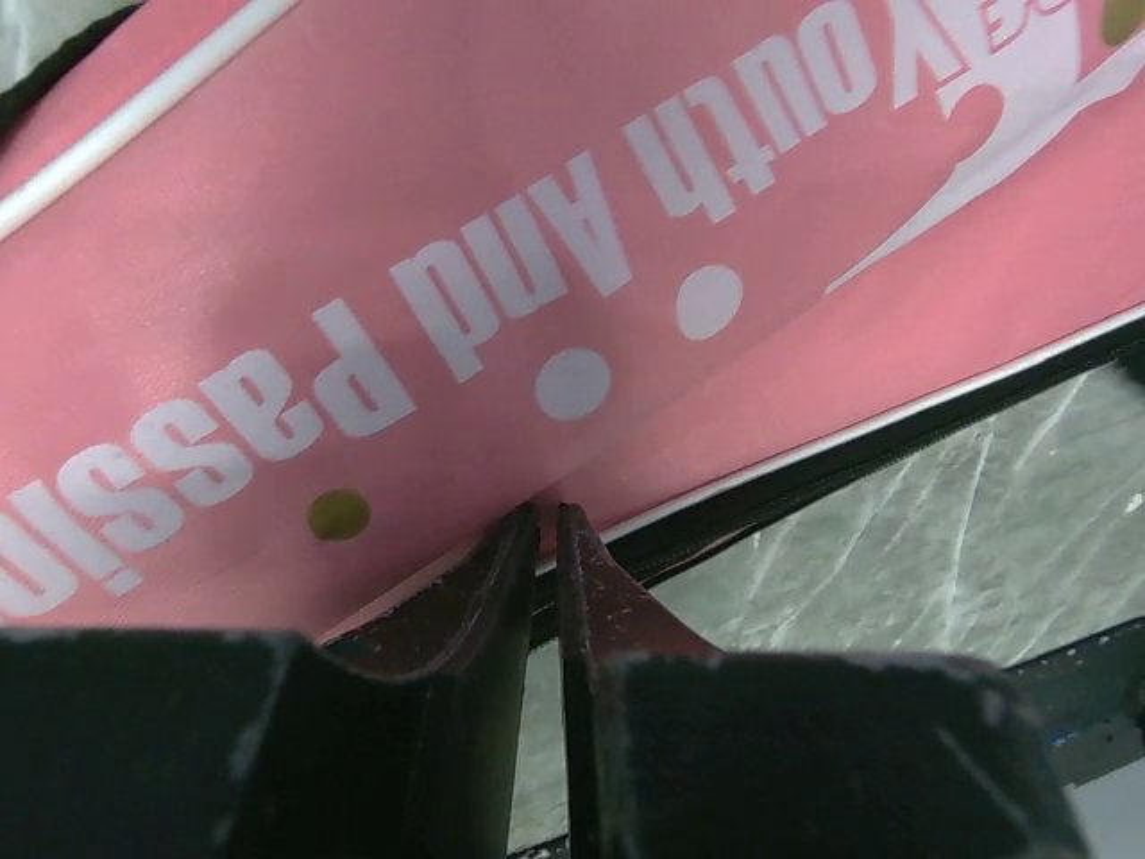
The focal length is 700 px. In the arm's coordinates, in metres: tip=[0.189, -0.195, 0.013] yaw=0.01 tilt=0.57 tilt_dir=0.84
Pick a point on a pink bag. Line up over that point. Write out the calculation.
Pink bag: pixel (537, 233)
Spot straight below the gripper: (542, 517)
Gap right in the picture ≈ -0.002 m
Gap up in the picture ≈ 0.060 m
Picture right, in the arm's axes = (cos(yaw), sin(yaw)) = (cos(0.01), sin(0.01)) = (1.000, 0.010)
Picture up, in the arm's axes = (-sin(yaw), cos(yaw)) = (-0.010, 1.000)
Move = gap right × picture right + gap up × picture up = -0.002 × (1.000, 0.010) + 0.060 × (-0.010, 1.000) = (-0.003, 0.060) m
Goal = tip + move = (0.189, -0.195) + (-0.003, 0.060) = (0.186, -0.135) m
Length of the move = √((-0.003)² + 0.060²) = 0.060 m
Already lined up (within 0.02 m)? 0.060 ≥ 0.02, so no
